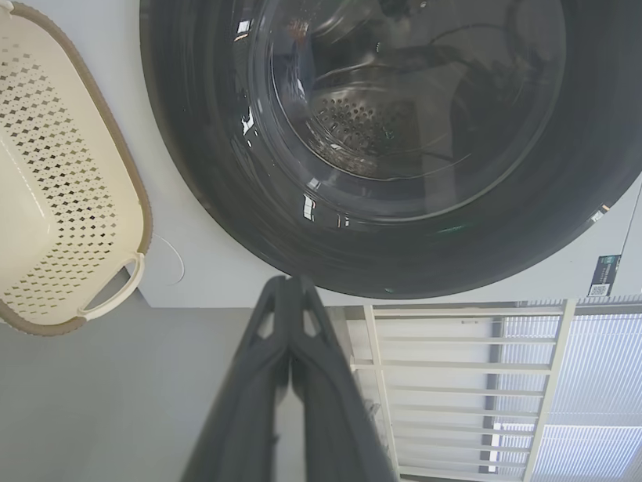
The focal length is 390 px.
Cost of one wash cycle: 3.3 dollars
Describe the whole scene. A white washing machine with a round, dark-rimmed glass door fills the upper part of the view, with a cream plastic basket to its left. A dark gripper reaches in from the bottom, and a pale frame with bars stands at the lower right.
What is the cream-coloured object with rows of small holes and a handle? A plastic basket
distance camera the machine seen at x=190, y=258 52.5 centimetres
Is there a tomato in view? No, there is no tomato in view.
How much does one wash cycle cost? One wash cycle costs 3.3 dollars.
